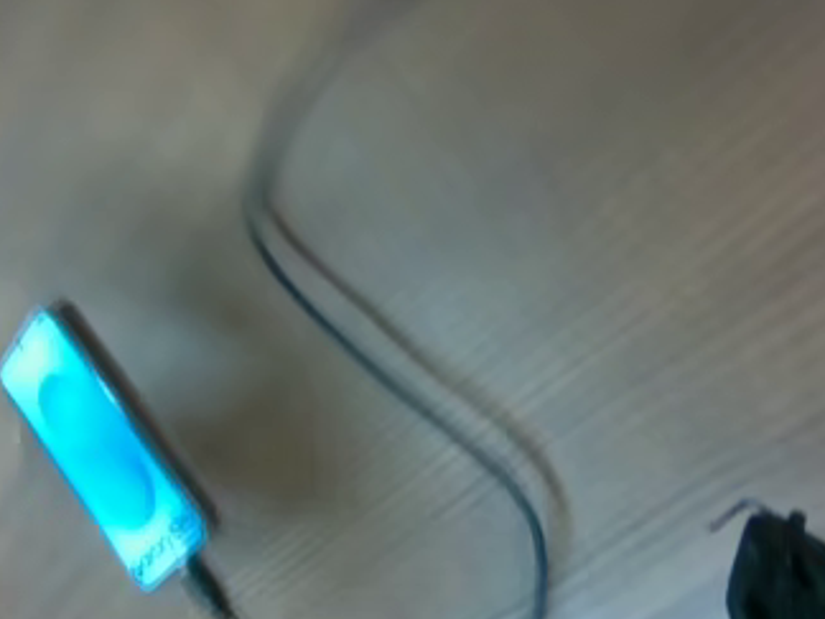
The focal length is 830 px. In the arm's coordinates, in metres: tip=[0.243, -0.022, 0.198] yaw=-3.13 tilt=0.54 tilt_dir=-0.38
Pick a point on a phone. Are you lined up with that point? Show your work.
Phone: pixel (64, 380)
Going straight down, the gripper lands at: (647, 228)
Error right in the image: about -0.275 m
Error up in the image: about -0.110 m
Image right, in the arm's axes = (cos(yaw), sin(yaw)) = (cos(-3.13), sin(-3.13)) = (-1.000, -0.012)
Image up, in the arm's axes = (-sin(yaw), cos(yaw)) = (0.012, -1.000)
Move = error right * image right + error up * image up = -0.275 * (-1.000, -0.012) + (-0.110) * (0.012, -1.000) = (0.274, 0.113) m
Target = tip + move = (0.243, -0.022) + (0.274, 0.113) = (0.517, 0.091) m
Distance to move = sqrt(0.274^2 + 0.113^2) = 0.296 m
Lined up (within 0.02 m)? 0.296 >= 0.02, so no
